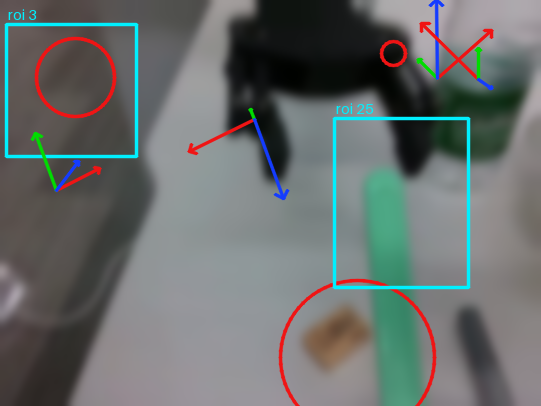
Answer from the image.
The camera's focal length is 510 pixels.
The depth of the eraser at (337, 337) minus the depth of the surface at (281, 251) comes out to -6 centimetres.
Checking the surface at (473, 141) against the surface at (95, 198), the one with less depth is the surface at (473, 141).
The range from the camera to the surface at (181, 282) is 32 centimetres.
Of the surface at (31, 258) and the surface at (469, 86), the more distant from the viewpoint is the surface at (31, 258).
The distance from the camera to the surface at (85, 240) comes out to 124 centimetres.
